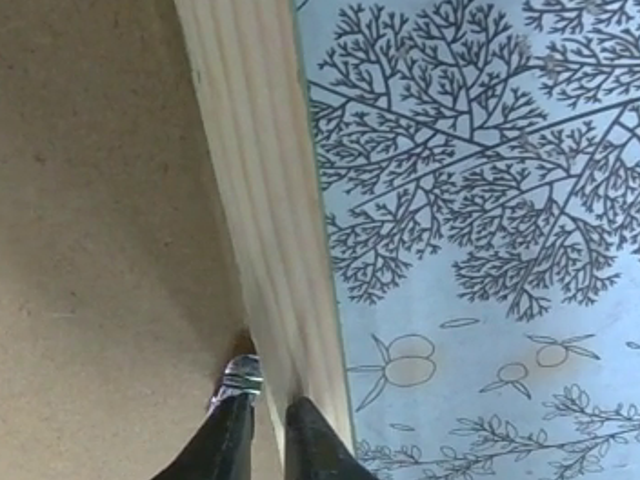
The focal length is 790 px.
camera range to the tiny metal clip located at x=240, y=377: 15.6cm
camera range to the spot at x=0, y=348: 14.8cm
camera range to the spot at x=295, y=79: 12.4cm
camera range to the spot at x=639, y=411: 18.0cm
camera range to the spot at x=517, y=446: 18.5cm
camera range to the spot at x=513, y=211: 14.9cm
